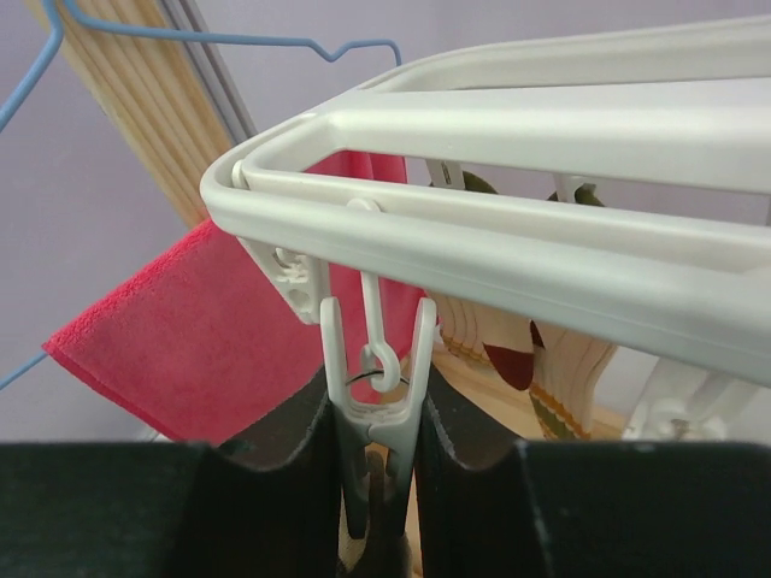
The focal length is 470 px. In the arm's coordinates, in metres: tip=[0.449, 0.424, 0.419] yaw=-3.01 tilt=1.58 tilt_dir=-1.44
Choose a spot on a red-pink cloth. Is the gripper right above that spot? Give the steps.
Red-pink cloth: at (194, 346)
Spot straight below the gripper: (377, 355)
Gap right in the image ~ -0.135 m
Gap up in the image ~ 0.083 m
Image right, in the arm's axes = (cos(yaw), sin(yaw)) = (cos(-3.01), sin(-3.01)) = (-0.991, -0.131)
Image up, in the arm's axes = (-sin(yaw), cos(yaw)) = (0.131, -0.991)
Move = gap right * image right + gap up * image up = -0.135 * (-0.991, -0.131) + 0.083 * (0.131, -0.991) = (0.145, -0.065) m
Target = tip + move = (0.449, 0.424) + (0.145, -0.065) = (0.594, 0.359) m
Length of the move = sqrt(0.145**2 + (-0.065)**2) = 0.159 m
Lined up (within 0.02 m)? 0.159 >= 0.02, so no
